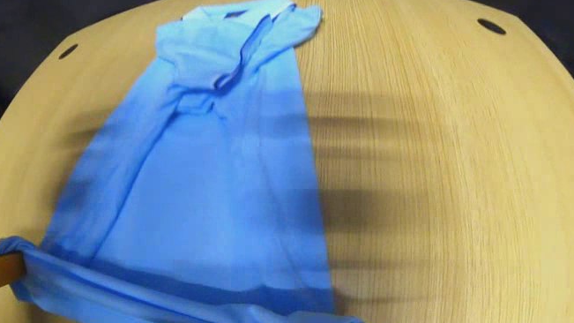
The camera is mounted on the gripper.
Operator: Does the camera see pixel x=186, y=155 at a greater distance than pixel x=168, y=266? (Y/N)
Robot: Y
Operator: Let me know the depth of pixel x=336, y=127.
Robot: About 23.6 centimeters
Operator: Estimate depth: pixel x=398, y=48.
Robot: About 29.9 centimeters
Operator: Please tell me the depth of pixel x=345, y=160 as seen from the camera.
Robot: About 21.7 centimeters
